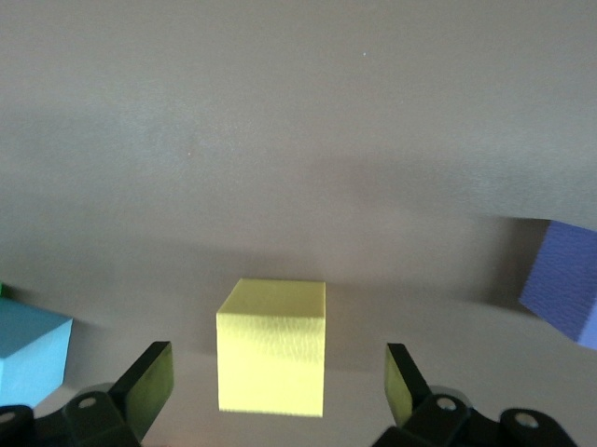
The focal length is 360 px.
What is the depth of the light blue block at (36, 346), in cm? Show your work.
True span ≈ 6.9 cm
Edge pixels: (36, 308), (36, 405)
Span in pixels = 405 − 308 = 97 px
Distance = focal length × true span / span in pixels = 360 × 6.9 / 97 = 25.6 cm
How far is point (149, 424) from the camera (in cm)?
12.9
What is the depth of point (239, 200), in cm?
25.0
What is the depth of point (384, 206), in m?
0.244
